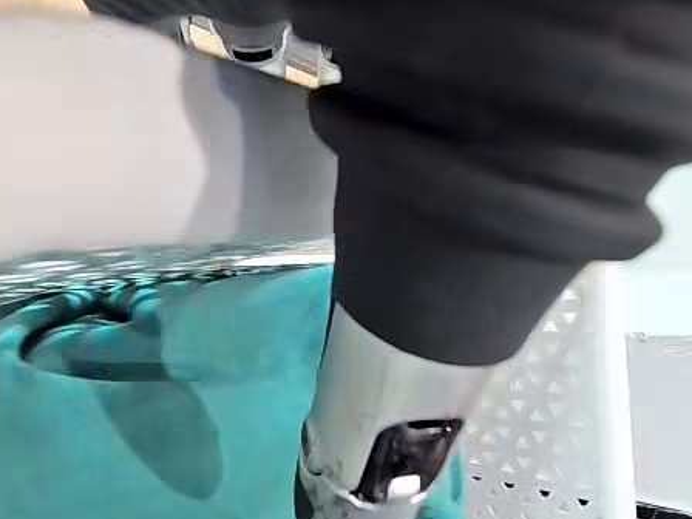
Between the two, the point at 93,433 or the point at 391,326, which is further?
the point at 93,433

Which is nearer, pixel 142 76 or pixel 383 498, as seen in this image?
pixel 142 76

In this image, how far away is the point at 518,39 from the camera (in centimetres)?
4.4

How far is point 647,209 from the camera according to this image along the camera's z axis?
0.194 feet

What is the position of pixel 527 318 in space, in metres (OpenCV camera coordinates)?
(0.025, 0.008, 0.065)

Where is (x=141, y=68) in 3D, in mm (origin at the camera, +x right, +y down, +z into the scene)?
(-25, -23, 55)

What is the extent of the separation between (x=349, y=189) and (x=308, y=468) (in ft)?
0.19

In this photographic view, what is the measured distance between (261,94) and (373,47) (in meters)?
0.02

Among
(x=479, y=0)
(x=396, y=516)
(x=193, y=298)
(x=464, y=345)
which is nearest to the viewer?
(x=479, y=0)

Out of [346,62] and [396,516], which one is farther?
[396,516]

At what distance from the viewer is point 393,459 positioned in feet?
0.26

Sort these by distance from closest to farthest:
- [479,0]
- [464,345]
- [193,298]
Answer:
[479,0], [464,345], [193,298]

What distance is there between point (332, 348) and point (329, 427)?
1.6 cm

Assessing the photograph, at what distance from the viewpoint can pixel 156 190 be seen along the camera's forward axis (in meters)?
0.06

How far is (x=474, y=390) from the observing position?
0.07 m

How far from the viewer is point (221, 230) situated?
0.226 ft

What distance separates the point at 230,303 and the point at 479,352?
0.295 ft

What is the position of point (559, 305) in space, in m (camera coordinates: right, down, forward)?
(0.081, 0.018, 0.181)

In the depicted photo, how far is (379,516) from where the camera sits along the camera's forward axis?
0.292 feet

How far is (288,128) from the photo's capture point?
69 millimetres

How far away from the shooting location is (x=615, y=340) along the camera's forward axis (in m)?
0.18

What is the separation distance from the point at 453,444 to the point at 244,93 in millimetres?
68
